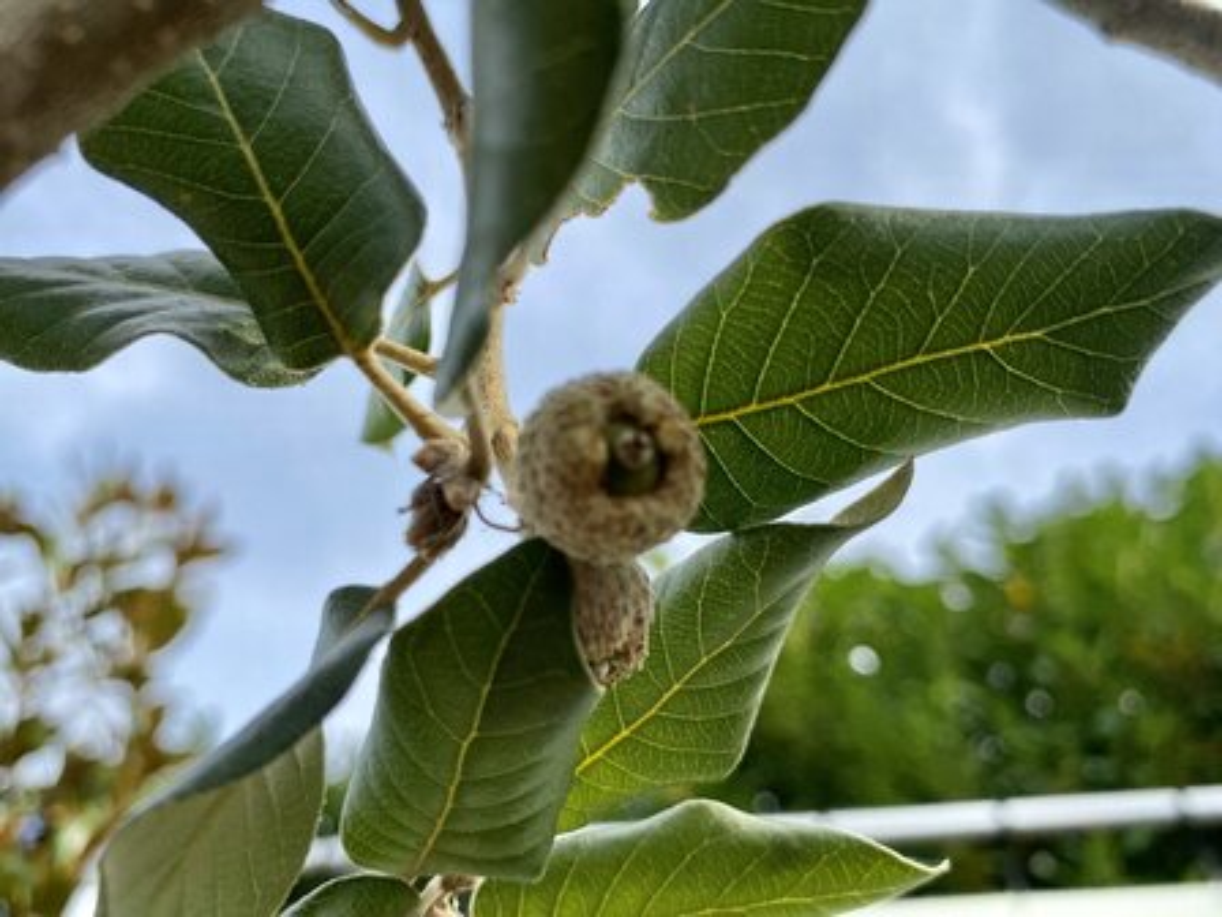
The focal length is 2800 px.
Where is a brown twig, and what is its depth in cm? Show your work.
Pixel: (405, 399)
Edge pixels: (355, 356), (462, 438)
Size in the image = √((462 − 355)² + (438 − 356)²) = 135 px
Actual size ≈ 1.0 cm
Depth = focal length × actual size / size in the image = 2800 × 1.0 / 135 = 20.7 cm
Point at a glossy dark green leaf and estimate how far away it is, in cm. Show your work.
Pixel: (710, 659)
Edge pixels: (574, 825), (906, 465)
Size in the image = √((906 − 574)² + (825 − 465)²) = 490 px
Actual size ≈ 4.3 cm
Depth = focal length × actual size / size in the image = 2800 × 4.3 / 490 = 24.6 cm
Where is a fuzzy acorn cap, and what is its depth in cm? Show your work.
Pixel: (609, 468)
Edge pixels: (522, 517), (691, 421)
Size in the image = √((691 − 522)² + (517 − 421)²) = 194 px
Actual size ≈ 1.4 cm
Depth = focal length × actual size / size in the image = 2800 × 1.4 / 194 = 20.2 cm
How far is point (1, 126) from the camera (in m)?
0.18
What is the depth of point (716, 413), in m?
0.23
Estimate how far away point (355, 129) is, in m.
0.23
